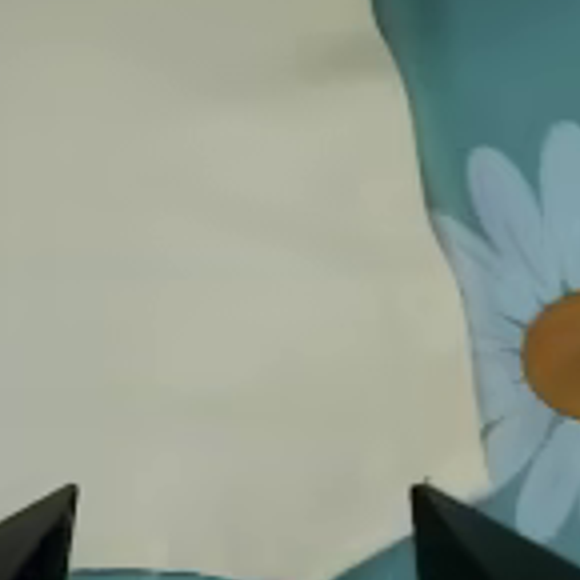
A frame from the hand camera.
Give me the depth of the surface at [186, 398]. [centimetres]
27.9 centimetres
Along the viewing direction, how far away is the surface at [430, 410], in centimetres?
25.5 centimetres
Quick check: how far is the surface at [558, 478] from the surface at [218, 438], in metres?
0.100 metres
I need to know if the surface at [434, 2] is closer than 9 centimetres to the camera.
no
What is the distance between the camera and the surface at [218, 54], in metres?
0.239 metres
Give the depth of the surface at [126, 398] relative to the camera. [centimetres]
28.8 centimetres
